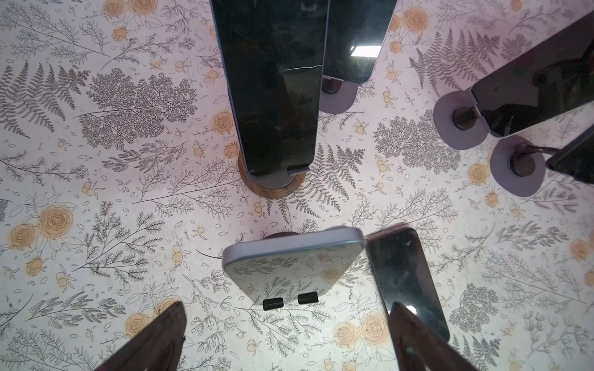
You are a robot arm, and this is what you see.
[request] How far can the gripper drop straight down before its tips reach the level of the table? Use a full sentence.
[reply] The fingertips are 18.2 cm off the table.
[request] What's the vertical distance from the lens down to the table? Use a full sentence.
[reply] The lens's height over the table is 28.1 cm.
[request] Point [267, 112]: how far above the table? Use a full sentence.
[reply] Point [267, 112] is 11.9 cm above the table.
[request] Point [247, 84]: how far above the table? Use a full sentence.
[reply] Point [247, 84] is 13.8 cm above the table.
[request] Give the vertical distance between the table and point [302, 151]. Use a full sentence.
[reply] Point [302, 151] is 8.1 cm above the table.
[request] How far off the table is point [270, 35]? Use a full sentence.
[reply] Relative to the table, the height of point [270, 35] is 15.9 cm.
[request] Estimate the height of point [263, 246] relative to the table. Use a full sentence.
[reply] Point [263, 246] is 18.4 cm above the table.
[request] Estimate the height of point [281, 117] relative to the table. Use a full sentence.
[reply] Relative to the table, the height of point [281, 117] is 11.3 cm.
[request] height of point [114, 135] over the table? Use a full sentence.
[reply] Point [114, 135] is 0.0 cm above the table.
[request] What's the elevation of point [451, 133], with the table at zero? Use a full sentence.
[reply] Relative to the table, the height of point [451, 133] is 0.0 cm.
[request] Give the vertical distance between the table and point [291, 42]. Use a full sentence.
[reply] Measured up from the table, point [291, 42] is at 15.5 cm.
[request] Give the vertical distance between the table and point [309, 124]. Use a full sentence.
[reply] Measured up from the table, point [309, 124] is at 10.4 cm.
